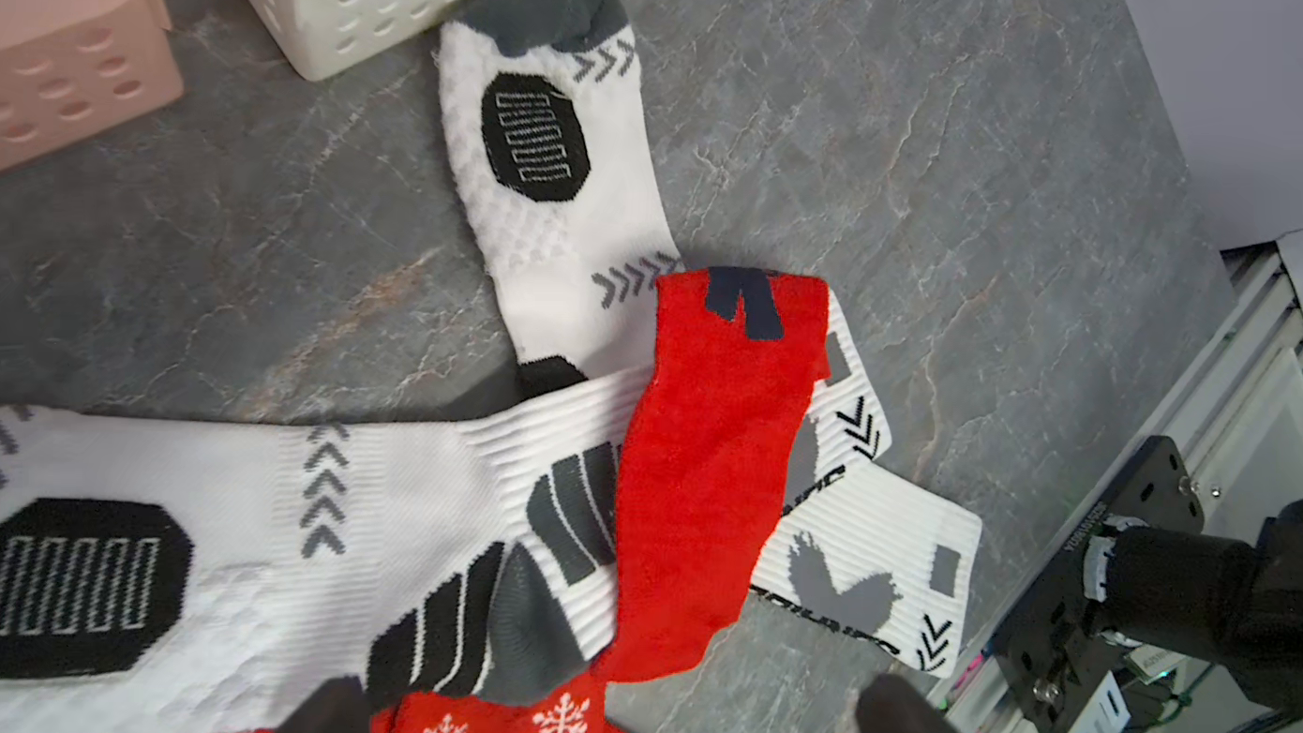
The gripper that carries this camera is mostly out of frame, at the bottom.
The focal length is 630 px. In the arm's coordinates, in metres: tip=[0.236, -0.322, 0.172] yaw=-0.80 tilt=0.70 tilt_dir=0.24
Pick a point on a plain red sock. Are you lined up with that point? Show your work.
Plain red sock: pixel (740, 323)
Spot straight below the gripper: (453, 567)
Gap right in the image ≈ 0.110 m
Gap up in the image ≈ 0.082 m
Image right, in the arm's axes = (cos(yaw), sin(yaw)) = (cos(-0.80), sin(-0.80)) = (0.697, -0.717)
Image up, in the arm's axes = (-sin(yaw), cos(yaw)) = (0.717, 0.697)
Move = gap right × image right + gap up × image up = 0.110 × (0.697, -0.717) + 0.082 × (0.717, 0.697) = (0.135, -0.022) m
Goal = tip + move = (0.236, -0.322) + (0.135, -0.022) = (0.371, -0.344) m
Length of the move = √(0.135² + (-0.022)²) = 0.137 m
Lined up (within 0.02 m)? 0.137 ≥ 0.02, so no
